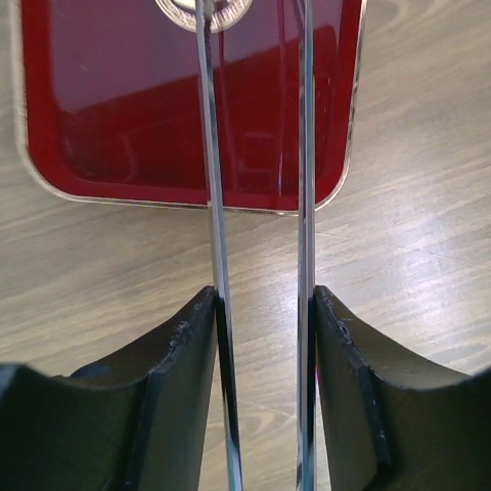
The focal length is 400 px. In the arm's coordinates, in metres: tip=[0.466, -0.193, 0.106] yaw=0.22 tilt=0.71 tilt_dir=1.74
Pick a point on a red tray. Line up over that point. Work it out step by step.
Red tray: at (109, 125)
Spot straight below the gripper: (261, 252)
Offset right in the picture ≈ -0.081 m
Offset up in the picture ≈ 0.072 m
Picture right, in the arm's axes = (cos(yaw), sin(yaw)) = (cos(0.22), sin(0.22)) = (0.976, 0.218)
Picture up, in the arm's axes = (-sin(yaw), cos(yaw)) = (-0.218, 0.976)
Move = offset right · picture right + offset up · picture up = -0.081 · (0.976, 0.218) + 0.072 · (-0.218, 0.976) = (-0.095, 0.053) m
Goal = tip + move = (0.466, -0.193) + (-0.095, 0.053) = (0.371, -0.140) m
Length of the move = √((-0.095)² + 0.053²) = 0.109 m
Already lined up (within 0.02 m)? 0.109 ≥ 0.02, so no
